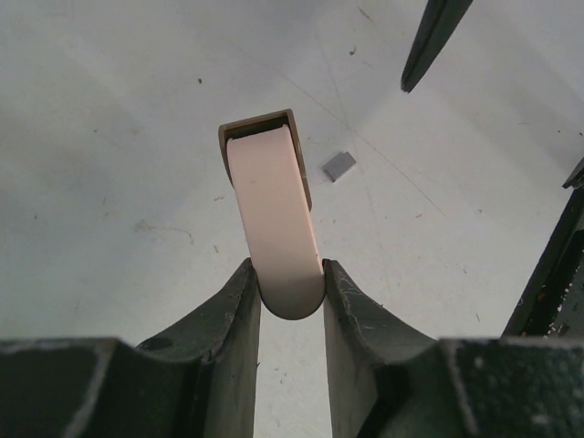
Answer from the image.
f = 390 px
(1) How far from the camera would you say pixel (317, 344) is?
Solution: 27.7 cm
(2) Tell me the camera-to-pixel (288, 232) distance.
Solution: 12.5 cm
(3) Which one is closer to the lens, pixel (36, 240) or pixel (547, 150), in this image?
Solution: pixel (36, 240)
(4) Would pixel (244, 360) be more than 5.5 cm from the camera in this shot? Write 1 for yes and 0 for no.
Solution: 1
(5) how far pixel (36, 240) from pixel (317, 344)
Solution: 19.7 cm
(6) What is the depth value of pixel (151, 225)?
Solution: 26.9 cm
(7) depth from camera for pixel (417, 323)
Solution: 30.2 cm
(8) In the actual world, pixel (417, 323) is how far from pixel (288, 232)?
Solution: 21.6 cm
